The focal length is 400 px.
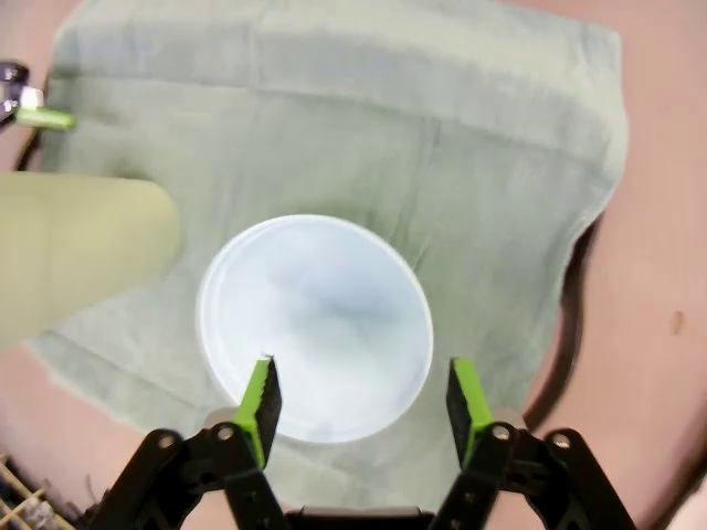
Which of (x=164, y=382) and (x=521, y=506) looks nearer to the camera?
(x=521, y=506)

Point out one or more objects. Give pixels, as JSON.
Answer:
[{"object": "bowl", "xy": [315, 325]}]

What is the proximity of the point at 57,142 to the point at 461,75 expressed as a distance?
30.1cm

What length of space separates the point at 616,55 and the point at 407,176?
0.15 meters

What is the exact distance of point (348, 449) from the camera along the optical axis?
0.822 ft

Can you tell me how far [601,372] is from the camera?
0.21 m

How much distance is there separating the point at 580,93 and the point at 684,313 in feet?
0.50

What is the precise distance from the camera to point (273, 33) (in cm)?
19.1

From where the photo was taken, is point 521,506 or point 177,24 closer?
point 177,24

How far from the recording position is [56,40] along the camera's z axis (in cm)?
21.1

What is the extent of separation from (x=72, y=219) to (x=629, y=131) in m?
0.29

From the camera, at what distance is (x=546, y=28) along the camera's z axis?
17.8 cm

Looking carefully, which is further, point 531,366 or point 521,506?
point 521,506

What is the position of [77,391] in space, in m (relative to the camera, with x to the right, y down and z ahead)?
(-0.270, 0.114, 0.308)

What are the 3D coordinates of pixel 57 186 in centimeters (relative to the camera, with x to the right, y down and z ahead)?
(-13.7, -4.0, 14.3)

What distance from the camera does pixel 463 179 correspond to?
0.662 feet

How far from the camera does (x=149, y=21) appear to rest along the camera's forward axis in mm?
203

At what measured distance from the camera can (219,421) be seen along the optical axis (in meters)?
0.10
